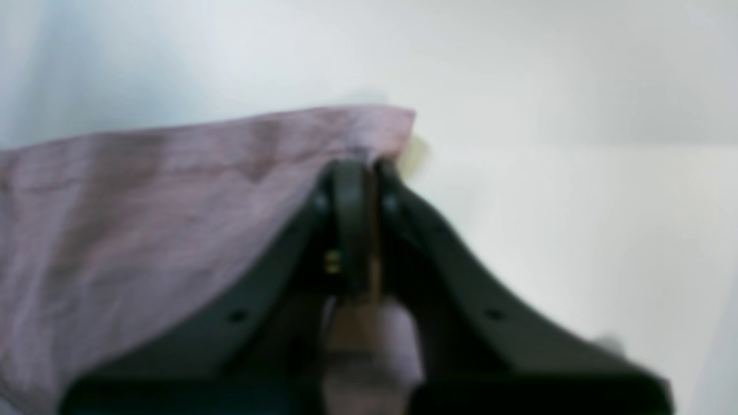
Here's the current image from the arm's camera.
* **camera depth of the table near (576, 219):** 125 millimeters.
* **point (96, 102) camera distance:** 113 millimeters.
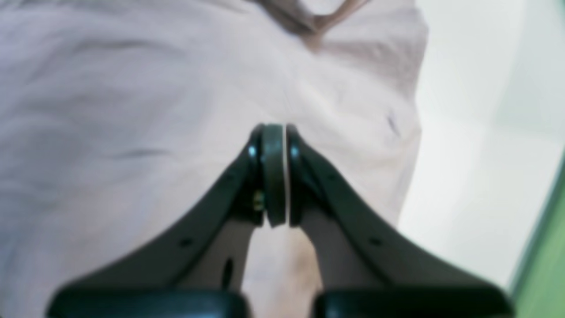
* **camera depth of the fabric near (111, 111):** 175 millimeters.
* **point (521, 153) camera distance:** 226 millimeters.
